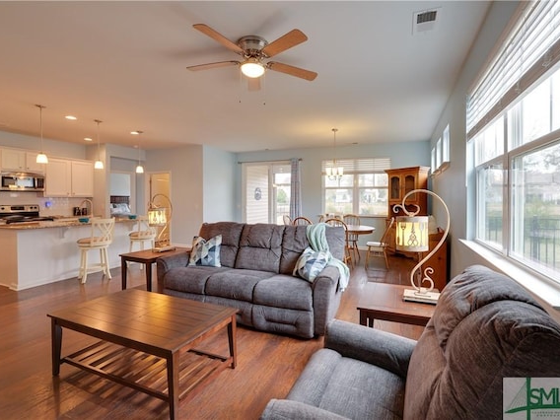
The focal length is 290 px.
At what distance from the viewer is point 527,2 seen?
151 cm

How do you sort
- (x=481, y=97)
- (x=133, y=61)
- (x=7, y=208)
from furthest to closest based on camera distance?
(x=7, y=208) → (x=133, y=61) → (x=481, y=97)

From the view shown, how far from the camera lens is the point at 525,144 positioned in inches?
66.4

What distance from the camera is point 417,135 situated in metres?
6.23

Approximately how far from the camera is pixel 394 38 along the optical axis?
2.51m

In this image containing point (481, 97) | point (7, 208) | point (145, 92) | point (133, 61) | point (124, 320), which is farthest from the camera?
point (7, 208)

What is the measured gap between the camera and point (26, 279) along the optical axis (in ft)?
14.0

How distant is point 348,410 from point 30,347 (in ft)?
9.41

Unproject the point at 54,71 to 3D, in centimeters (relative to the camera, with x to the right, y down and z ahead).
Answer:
(-248, -153, 323)

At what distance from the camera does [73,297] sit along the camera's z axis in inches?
150

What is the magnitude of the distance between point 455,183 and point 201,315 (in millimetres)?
3083

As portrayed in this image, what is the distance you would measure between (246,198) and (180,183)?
73.8 inches

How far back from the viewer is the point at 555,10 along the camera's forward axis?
1295 mm

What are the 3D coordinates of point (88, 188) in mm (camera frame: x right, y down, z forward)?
(-4757, -527, 7264)

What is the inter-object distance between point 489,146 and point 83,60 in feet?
13.1

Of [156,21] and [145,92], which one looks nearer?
[156,21]

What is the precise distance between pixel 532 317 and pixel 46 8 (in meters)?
3.33

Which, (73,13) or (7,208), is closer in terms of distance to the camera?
(73,13)

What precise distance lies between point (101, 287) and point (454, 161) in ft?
16.7

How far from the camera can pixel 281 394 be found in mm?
1910

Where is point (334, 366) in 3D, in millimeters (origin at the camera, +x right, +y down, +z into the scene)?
(274, 777, 1412)

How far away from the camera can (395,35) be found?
2.45m
